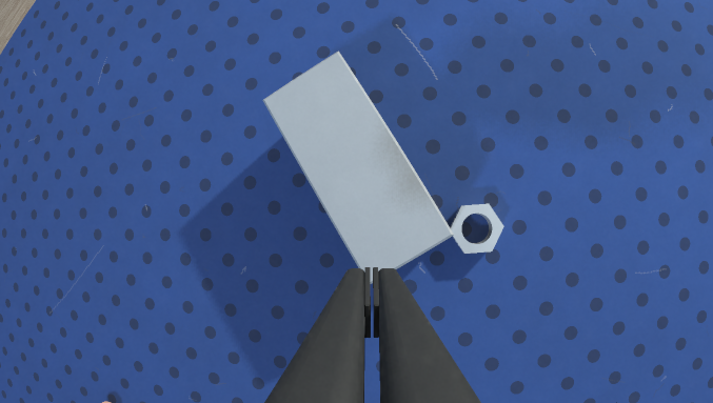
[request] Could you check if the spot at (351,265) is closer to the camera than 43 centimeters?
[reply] Yes
